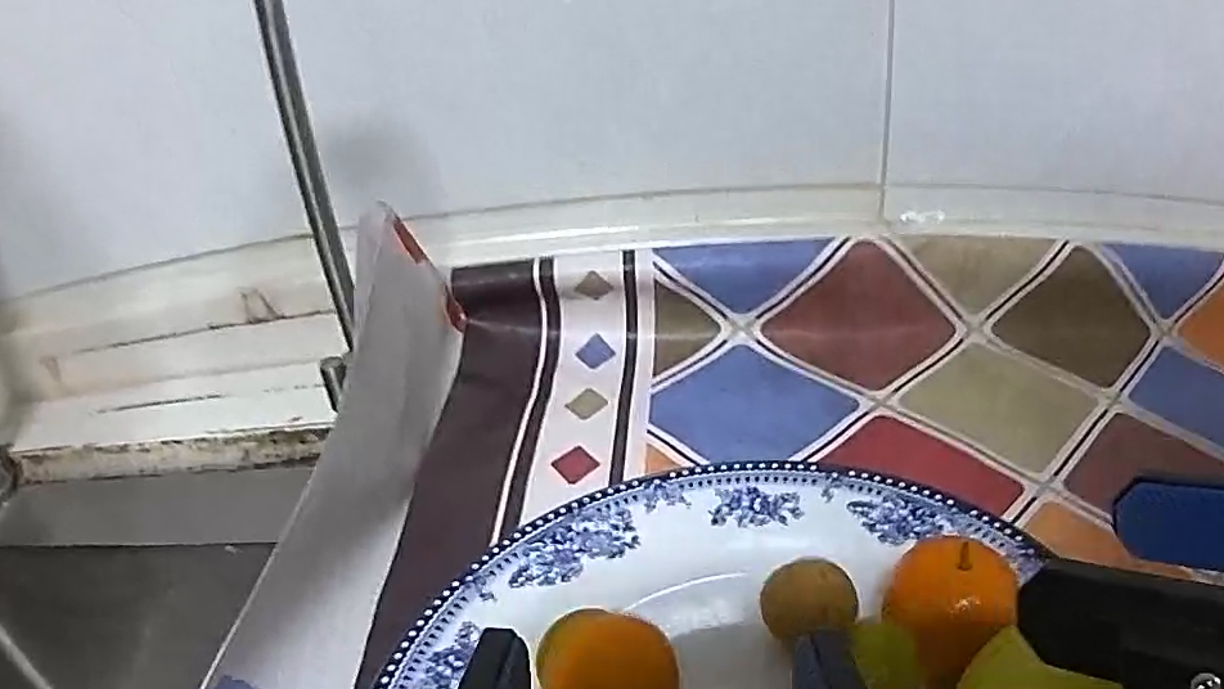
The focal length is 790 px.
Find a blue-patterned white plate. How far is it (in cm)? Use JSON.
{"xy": [670, 496], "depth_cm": 25.9}
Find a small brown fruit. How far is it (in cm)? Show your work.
Pixel: (809, 597)
Endpoints: (760, 611), (853, 585)
Apparent size = √((853 − 760)² + (611 − 585)²) = 97 px
Physical size ≈ 2.6 cm
Distance from the camera = focal length × physical size ÷ apparent size = 790 × 2.6 ÷ 97 = 21.2 cm
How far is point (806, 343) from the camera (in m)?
0.344
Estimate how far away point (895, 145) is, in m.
0.328
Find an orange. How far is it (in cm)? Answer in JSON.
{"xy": [607, 684], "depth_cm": 18.2}
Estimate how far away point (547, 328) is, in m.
0.350
